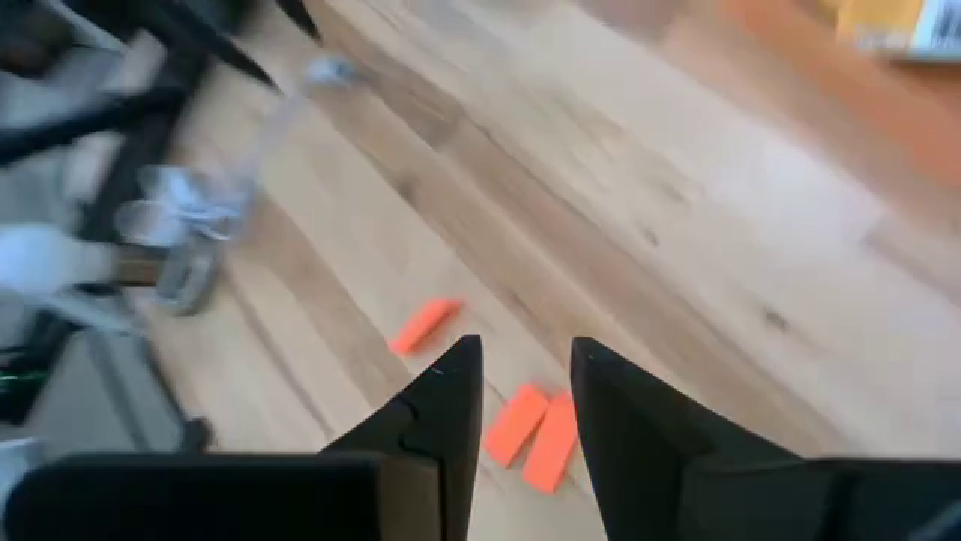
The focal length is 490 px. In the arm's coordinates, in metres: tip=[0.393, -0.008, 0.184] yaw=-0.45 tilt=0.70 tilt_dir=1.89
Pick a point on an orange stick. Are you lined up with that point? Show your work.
Orange stick: at (518, 418)
Where the gripper would land, going straight down: (671, 340)
Gap right in the image ~ -0.090 m
Gap up in the image ~ -0.049 m
Image right, in the arm's axes = (cos(yaw), sin(yaw)) = (cos(-0.45), sin(-0.45)) = (0.900, -0.435)
Image up, in the arm's axes = (-sin(yaw), cos(yaw)) = (0.435, 0.900)
Move = gap right * image right + gap up * image up = -0.090 * (0.900, -0.435) + (-0.049) * (0.435, 0.900) = (-0.102, -0.005) m
Goal = tip + move = (0.393, -0.008) + (-0.102, -0.005) = (0.291, -0.013) m
Distance to move = sqrt((-0.102)**2 + (-0.005)**2) = 0.102 m
Lined up (within 0.02 m)? 0.102 >= 0.02, so no
